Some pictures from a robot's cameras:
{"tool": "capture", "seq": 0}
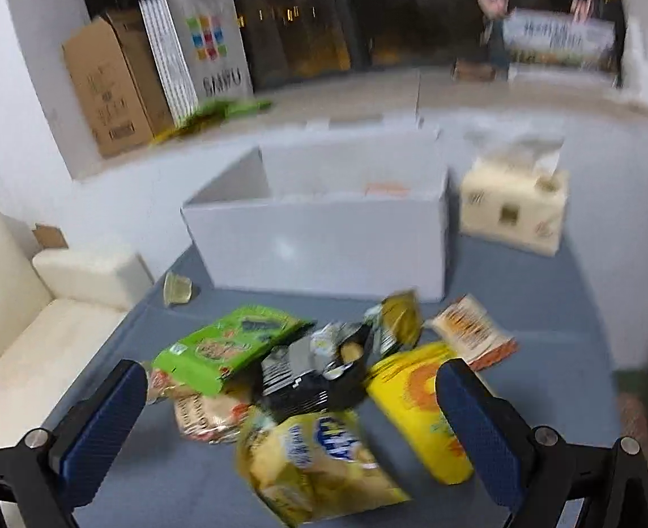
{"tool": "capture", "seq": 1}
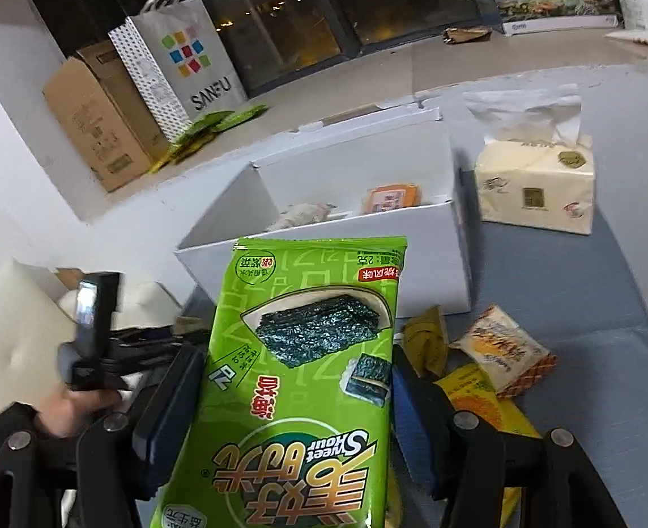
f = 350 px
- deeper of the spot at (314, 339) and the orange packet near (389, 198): the orange packet near (389, 198)
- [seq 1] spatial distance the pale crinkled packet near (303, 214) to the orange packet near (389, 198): 0.115 metres
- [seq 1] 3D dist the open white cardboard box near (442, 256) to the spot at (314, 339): 0.178 metres
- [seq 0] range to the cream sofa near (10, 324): 0.850 metres
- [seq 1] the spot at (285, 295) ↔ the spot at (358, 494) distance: 0.068 metres
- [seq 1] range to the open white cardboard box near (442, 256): 0.256 metres
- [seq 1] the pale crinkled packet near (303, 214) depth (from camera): 0.433 metres
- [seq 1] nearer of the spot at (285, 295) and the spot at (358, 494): the spot at (358, 494)
